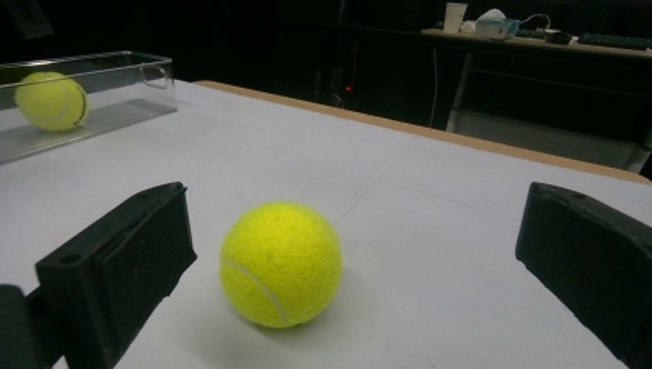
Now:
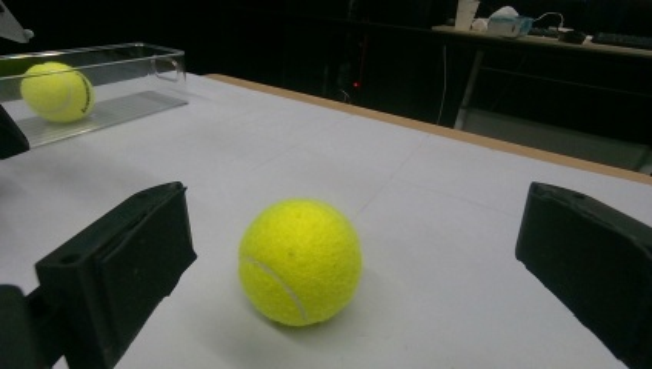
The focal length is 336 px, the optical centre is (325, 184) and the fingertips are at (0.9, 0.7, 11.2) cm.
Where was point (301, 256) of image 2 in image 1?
[279, 258]
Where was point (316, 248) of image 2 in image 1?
[294, 250]
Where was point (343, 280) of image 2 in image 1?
[322, 281]
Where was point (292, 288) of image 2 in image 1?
[271, 290]
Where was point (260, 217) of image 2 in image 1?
[240, 220]
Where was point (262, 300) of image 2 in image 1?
[242, 302]
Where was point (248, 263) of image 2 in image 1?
[228, 266]
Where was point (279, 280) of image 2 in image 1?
[257, 282]
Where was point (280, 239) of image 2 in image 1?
[258, 241]
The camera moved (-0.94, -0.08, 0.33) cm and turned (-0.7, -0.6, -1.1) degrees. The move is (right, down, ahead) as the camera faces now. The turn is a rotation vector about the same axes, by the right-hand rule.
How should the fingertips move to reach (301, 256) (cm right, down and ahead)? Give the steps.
In image 1: (279, 258)
Lens distortion: small
Corrected for the turn = (279, 258) rotated by (0.7, 0.6, 1.1) degrees = (281, 253)
Disparity in x = 281 - 301 = -20 px
Pixels from centre = 281 - 325 = -44 px
Depth = (focal length × move right - pixels from centre × move ahead) / disparity = (336 × (-0.94) - (-44) × 0.33) / (-20) = (-315.84 - (-14.52)) / (-20) = -301.32 / (-20) = 15.1 cm
Right of the camera = (x - centre x) × depth / focal length = (301 - 325) × 15.1 / 336 = -1.1 cm
Down from the camera = (y - centre y) × depth / focal length = (256 - 184) × 15.1 / 336 = 3.2 cm
From the fingertips = (right, down, depth) - fingertips = (-1.1, 3.2, 15.1) - (0.9, 0.7, 11.2) = (-2.0, 2.5, 3.9) cm
Between the fingers? no
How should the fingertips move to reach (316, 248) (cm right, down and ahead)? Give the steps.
In image 1: (294, 250)
Lens distortion: small
Corrected for the turn = (294, 250) rotated by (0.7, 0.6, 1.1) degrees = (296, 245)
Disparity in x = 296 - 316 = -20 px
Pixels from centre = 296 - 325 = -29 px
Depth = (focal length × move right - pixels from centre × move ahead) / disparity = (336 × (-0.94) - (-29) × 0.33) / (-20) = (-315.84 - (-9.57)) / (-20) = -306.27 / (-20) = 15.3 cm
Right of the camera = (x - centre x) × depth / focal length = (316 - 325) × 15.3 / 336 = -0.4 cm
Down from the camera = (y - centre y) × depth / focal length = (248 - 184) × 15.3 / 336 = 2.9 cm
From the fingertips = (right, down, depth) - fingertips = (-0.4, 2.9, 15.3) - (0.9, 0.7, 11.2) = (-1.3, 2.2, 4.1) cm
Between the fingers? no
